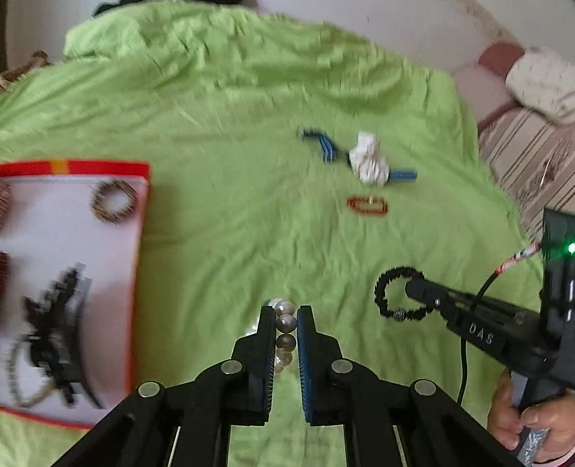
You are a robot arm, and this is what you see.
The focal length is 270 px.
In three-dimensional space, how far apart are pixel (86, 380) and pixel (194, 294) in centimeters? ~11.9 centimeters
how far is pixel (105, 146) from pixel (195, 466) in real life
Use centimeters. Somewhere around 38.5 centimeters.
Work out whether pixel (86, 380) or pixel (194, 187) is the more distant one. The farther one is pixel (194, 187).
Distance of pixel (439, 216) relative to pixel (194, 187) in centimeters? Around 40.0 centimeters, point to point.
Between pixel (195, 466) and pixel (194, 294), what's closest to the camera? The closer one is pixel (195, 466).
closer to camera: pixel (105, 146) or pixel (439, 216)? Pixel (105, 146), it seems.
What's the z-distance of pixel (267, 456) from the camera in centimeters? Close to 14.5 centimeters.
